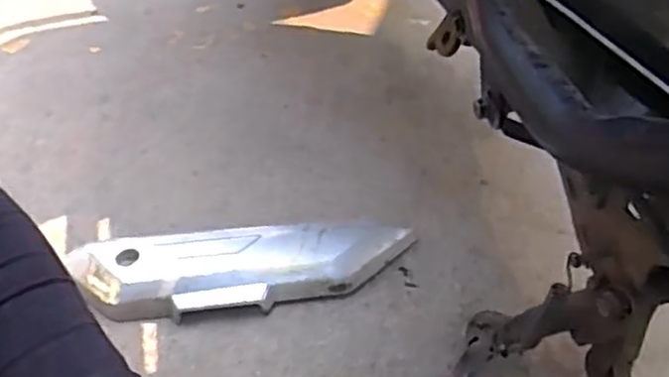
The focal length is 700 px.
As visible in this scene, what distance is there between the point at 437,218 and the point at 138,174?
0.332 meters

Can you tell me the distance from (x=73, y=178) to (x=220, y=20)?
1.187ft

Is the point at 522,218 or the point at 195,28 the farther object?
the point at 195,28

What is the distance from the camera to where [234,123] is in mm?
837

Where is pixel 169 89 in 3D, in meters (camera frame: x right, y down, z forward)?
(-0.213, -0.128, 0.902)

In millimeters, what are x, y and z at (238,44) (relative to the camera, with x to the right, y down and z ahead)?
(-134, -202, 976)

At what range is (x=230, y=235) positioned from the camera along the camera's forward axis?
66.9 centimetres

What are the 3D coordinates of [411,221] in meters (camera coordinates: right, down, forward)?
(0.079, 0.034, 0.713)

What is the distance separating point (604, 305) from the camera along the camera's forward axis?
17.34 inches

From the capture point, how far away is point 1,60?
969mm

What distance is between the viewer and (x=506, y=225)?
2.381 feet

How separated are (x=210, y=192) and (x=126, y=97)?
22.0cm

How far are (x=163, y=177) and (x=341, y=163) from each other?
0.199 metres

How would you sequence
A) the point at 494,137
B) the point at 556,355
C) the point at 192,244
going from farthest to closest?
1. the point at 494,137
2. the point at 192,244
3. the point at 556,355

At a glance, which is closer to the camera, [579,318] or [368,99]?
[579,318]

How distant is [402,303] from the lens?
0.644m

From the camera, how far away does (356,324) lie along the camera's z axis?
628 mm

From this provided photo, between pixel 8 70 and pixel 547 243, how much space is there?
73.2 centimetres

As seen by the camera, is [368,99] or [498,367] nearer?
[498,367]

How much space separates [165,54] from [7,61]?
22.1 centimetres

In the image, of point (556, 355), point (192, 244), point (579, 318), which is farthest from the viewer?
point (192, 244)

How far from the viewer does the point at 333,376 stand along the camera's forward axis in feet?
1.938

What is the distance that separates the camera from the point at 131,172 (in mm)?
778
